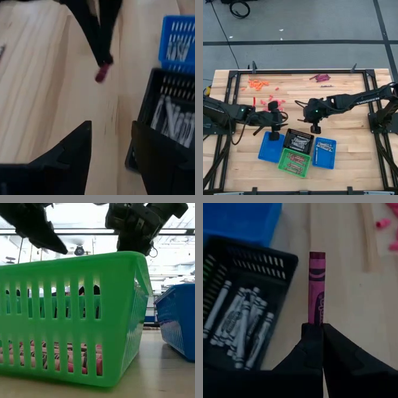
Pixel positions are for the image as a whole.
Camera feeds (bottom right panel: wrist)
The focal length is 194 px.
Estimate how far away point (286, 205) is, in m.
0.299
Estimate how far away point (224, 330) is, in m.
0.230
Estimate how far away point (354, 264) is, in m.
0.262
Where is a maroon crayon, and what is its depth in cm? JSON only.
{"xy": [317, 288], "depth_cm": 10.1}
